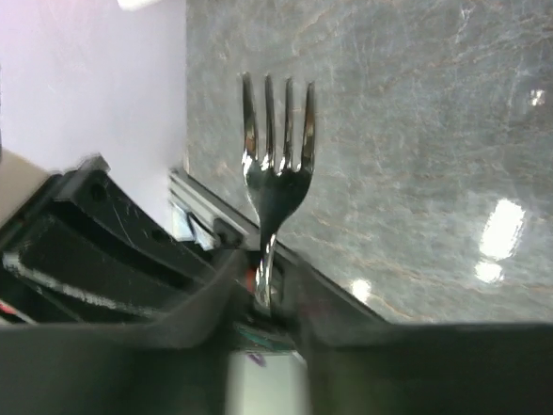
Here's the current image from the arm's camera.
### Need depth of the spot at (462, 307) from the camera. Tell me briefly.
In this image, the depth of the spot at (462, 307) is roughly 12.2 inches.

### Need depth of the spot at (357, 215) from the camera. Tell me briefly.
In this image, the depth of the spot at (357, 215) is roughly 15.2 inches.

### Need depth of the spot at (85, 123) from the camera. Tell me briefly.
In this image, the depth of the spot at (85, 123) is roughly 25.8 inches.

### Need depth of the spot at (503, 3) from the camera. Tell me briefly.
In this image, the depth of the spot at (503, 3) is roughly 9.7 inches.

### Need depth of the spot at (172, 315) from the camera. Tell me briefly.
In this image, the depth of the spot at (172, 315) is roughly 3.3 inches.

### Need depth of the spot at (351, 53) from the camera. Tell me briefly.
In this image, the depth of the spot at (351, 53) is roughly 13.9 inches.

